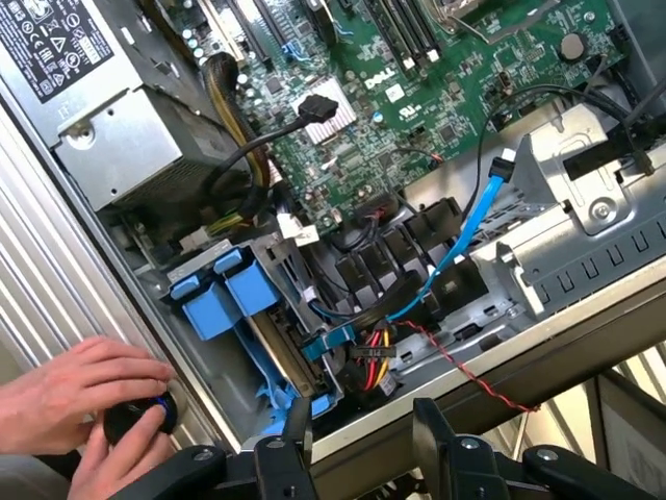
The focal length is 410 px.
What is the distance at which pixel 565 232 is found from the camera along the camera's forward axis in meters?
0.289

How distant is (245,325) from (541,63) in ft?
1.082

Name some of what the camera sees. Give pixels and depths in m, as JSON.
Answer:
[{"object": "drive cage", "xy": [234, 359], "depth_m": 0.294}, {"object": "black knob", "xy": [122, 417], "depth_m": 0.386}, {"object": "power supply", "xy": [114, 135], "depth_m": 0.228}]

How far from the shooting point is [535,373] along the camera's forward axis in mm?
229

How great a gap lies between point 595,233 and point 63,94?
0.349 meters

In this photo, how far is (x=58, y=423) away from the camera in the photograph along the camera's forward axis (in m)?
0.361

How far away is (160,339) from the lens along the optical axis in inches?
9.40

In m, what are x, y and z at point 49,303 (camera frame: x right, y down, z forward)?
(-0.298, 0.051, 0.427)

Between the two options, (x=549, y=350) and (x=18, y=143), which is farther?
(x=18, y=143)

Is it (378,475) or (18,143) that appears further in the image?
(18,143)

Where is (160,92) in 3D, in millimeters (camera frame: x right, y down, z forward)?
(-103, -98, 245)

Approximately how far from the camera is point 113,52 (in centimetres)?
22.0

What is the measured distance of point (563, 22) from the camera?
34.5 cm

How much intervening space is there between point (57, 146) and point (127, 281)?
86 mm

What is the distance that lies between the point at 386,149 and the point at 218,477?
0.318m

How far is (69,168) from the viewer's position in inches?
9.11

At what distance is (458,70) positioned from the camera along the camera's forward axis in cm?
35.4

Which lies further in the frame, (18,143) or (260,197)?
(18,143)
